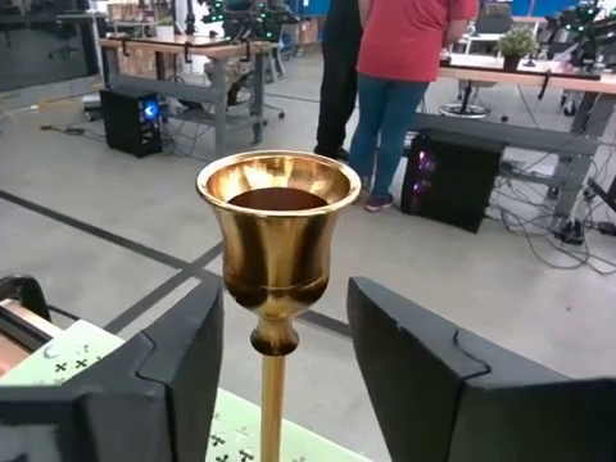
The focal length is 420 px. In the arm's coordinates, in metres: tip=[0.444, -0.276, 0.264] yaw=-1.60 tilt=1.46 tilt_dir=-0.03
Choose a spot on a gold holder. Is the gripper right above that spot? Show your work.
Gold holder: at (277, 244)
Going straight down, the gripper lands at: (294, 299)
Offset right in the picture ~ -0.005 m
Offset up in the picture ~ -0.018 m (measured parallel to the ground, though from here the point appears above the landing spot)
Picture right, in the arm's axes = (cos(yaw), sin(yaw)) = (cos(-1.60), sin(-1.60)) = (-0.029, -1.000)
Picture up, in the arm's axes = (-sin(yaw), cos(yaw)) = (1.000, -0.029)
Move = offset right * picture right + offset up * picture up = -0.005 * (-0.029, -1.000) + (-0.018) * (1.000, -0.029) = (-0.018, 0.006) m
Goal = tip + move = (0.444, -0.276) + (-0.018, 0.006) = (0.426, -0.270) m
Distance to move = sqrt((-0.018)**2 + 0.006**2) = 0.019 m
Lined up (within 0.02 m)? 0.019 < 0.02, so yes
